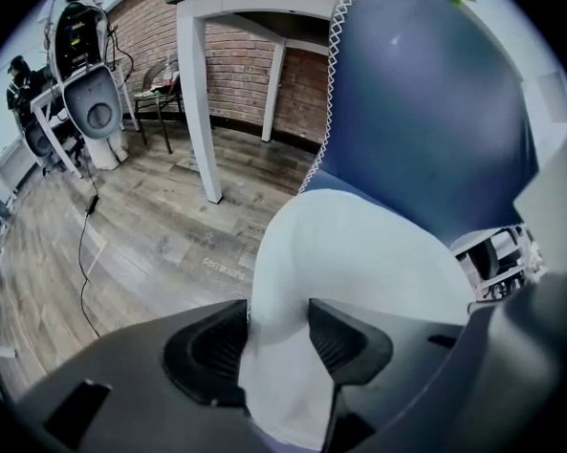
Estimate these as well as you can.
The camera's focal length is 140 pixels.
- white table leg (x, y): x=202, y=105
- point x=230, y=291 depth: 0.485m.
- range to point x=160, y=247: 0.493m.
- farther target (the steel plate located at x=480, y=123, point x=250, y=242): No steel plate in view.
